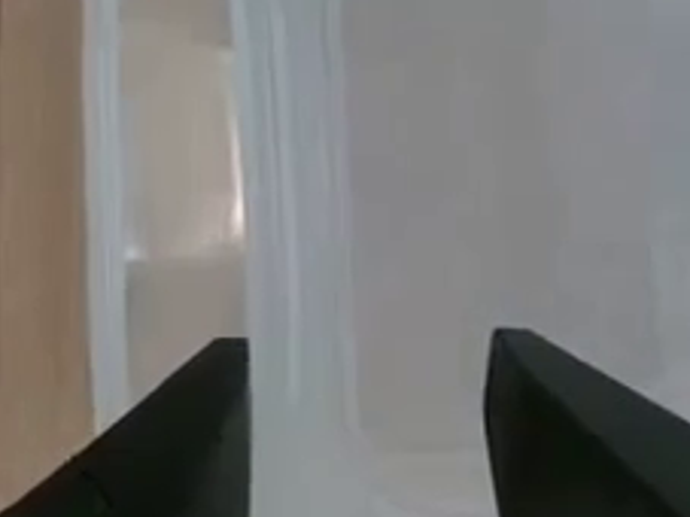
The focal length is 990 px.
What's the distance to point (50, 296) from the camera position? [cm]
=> 36.6 centimeters or so.
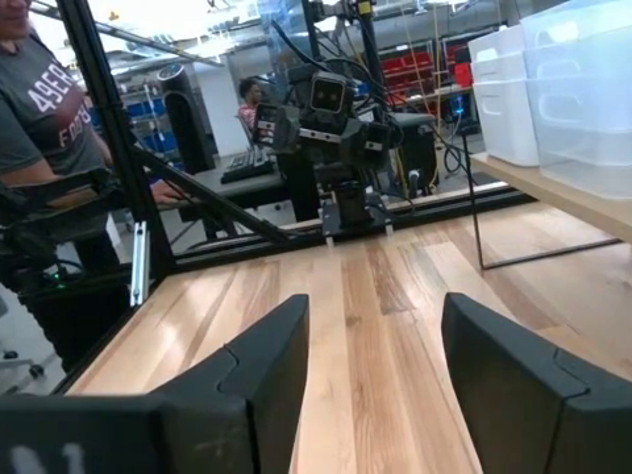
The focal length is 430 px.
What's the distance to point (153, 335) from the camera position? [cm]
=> 53.5 centimeters or so.
